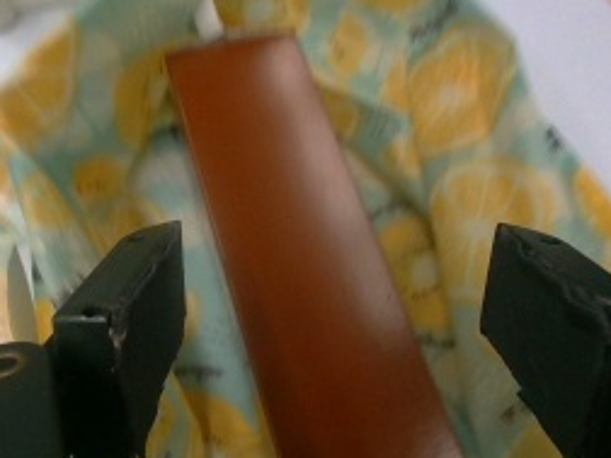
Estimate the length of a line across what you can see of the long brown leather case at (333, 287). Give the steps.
Real span ≈ 4.7 cm
Edges: (241, 322), (387, 267)
Apparent span = √((387 - 241)² + (322 - 267)²) = 156 px
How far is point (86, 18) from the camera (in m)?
0.152
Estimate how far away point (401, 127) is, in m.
0.210
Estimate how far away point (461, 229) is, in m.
0.175
